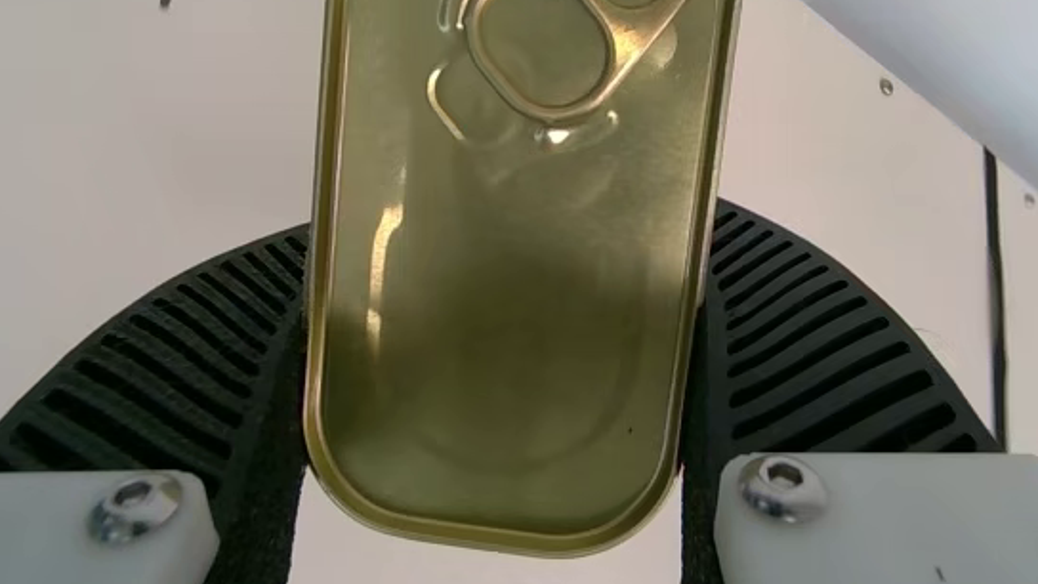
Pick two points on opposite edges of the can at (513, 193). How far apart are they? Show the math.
True size ≈ 5.2 cm
Endpoints: (317, 169), (709, 218)
Size in the image = √((709 - 317)² + (218 - 169)²) = 395 px
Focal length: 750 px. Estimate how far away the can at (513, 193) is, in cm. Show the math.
Distance from the camera = focal length × true size / size in the image = 750 × 5.2 / 395 = 9.9 cm
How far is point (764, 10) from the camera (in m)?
0.53
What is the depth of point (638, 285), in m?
0.10
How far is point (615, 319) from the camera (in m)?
0.10
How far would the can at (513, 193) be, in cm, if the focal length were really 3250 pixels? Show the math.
Distance from the camera = focal length × true size / size in the image = 3250 × 5.2 / 395 = 42.8 cm
